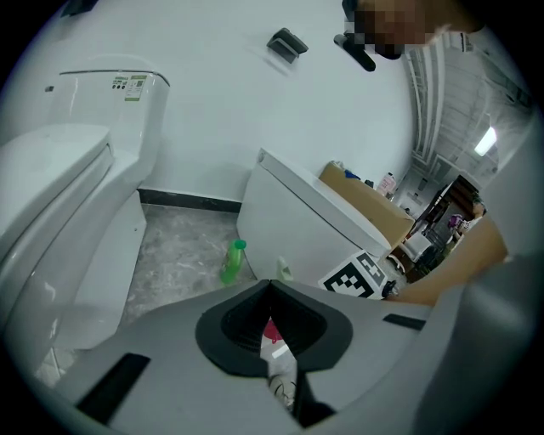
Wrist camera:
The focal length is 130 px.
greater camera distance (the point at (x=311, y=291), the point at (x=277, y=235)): The point at (x=277, y=235)
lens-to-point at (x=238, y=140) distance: 0.622 m
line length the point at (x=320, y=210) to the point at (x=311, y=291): 0.274 m
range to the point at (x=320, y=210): 0.321 m
